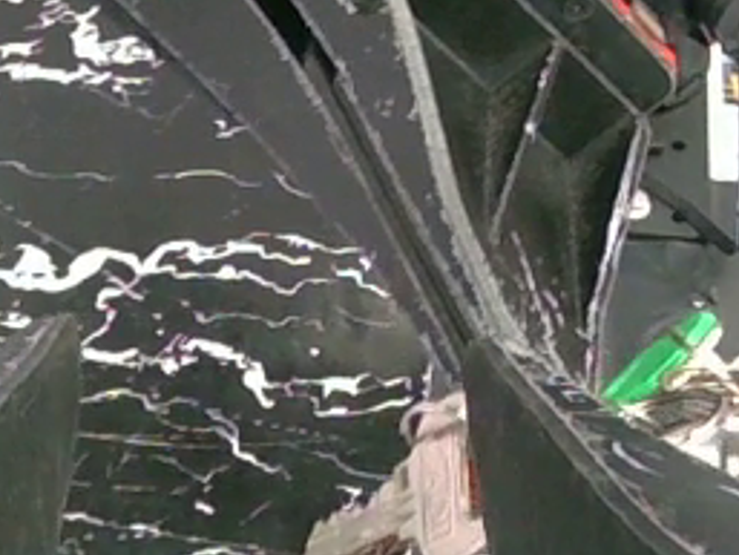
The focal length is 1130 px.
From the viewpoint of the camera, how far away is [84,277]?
21.35 inches

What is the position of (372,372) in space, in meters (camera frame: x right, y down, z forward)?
(0.001, 0.043, 0.517)

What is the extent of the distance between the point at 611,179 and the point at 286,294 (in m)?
0.340

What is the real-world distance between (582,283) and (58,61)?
0.473 metres

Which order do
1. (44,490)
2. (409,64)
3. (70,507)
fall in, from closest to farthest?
(44,490)
(409,64)
(70,507)

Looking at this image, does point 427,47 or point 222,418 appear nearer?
point 427,47

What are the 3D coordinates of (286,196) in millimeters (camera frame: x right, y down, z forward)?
(-42, -41, 558)

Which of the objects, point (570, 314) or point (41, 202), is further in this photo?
point (41, 202)

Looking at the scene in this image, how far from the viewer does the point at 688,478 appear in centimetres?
9.5

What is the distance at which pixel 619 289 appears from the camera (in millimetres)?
527

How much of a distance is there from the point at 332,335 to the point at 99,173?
0.151 m

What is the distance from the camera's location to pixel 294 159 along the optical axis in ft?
0.617

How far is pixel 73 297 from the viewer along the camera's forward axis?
0.538 m

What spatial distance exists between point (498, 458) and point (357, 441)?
38.2cm

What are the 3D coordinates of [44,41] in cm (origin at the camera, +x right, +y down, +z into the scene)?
(-18.1, -13.2, 60.8)

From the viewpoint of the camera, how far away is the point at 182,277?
0.541 metres

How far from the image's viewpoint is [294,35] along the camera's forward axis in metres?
0.188

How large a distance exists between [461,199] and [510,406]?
0.060 metres

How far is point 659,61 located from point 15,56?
47.3 centimetres

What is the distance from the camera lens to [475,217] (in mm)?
176

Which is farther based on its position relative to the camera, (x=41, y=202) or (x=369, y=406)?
(x=41, y=202)

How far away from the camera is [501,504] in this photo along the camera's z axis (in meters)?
0.125

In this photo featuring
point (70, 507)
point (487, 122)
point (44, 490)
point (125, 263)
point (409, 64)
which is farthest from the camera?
point (125, 263)
